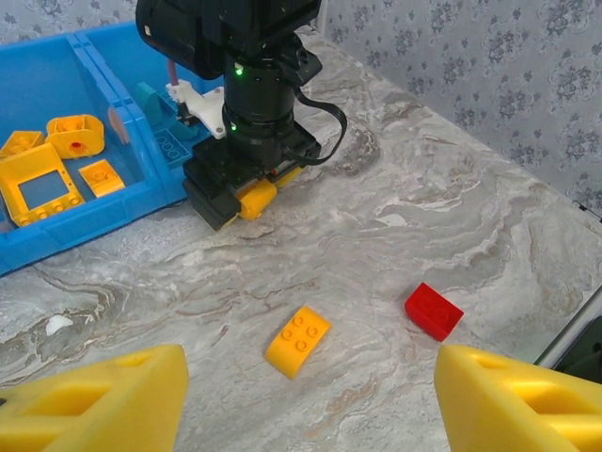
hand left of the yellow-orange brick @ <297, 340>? No.
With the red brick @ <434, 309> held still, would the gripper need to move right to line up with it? Yes.
